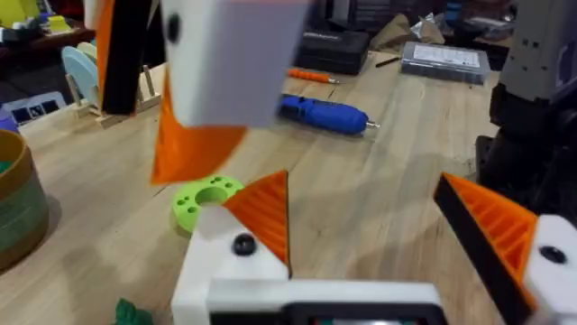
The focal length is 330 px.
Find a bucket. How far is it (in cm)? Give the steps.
Pixel: (22, 198)
Edge pixels: (24, 142), (24, 256)
Span in the image = 256 − 142 = 114 px
Physical span ≈ 11.7 cm
Distance from the camera = focal length × physical span ÷ span in the image = 330 × 11.7 ÷ 114 = 33.9 cm
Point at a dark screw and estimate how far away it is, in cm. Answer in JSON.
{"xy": [245, 243], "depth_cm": 13.5}
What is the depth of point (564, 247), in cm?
15.1
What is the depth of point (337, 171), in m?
0.47
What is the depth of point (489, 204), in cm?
17.0
